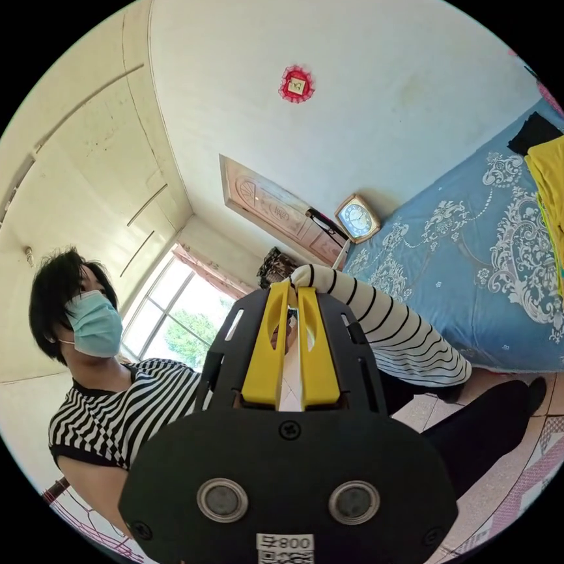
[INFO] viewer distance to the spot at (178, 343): 3.361 metres
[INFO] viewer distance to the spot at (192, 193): 2.959 metres
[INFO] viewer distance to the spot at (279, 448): 0.038 metres
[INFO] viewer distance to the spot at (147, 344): 3.209 metres
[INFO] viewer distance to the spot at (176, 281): 3.597 metres
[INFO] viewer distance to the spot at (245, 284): 3.528 metres
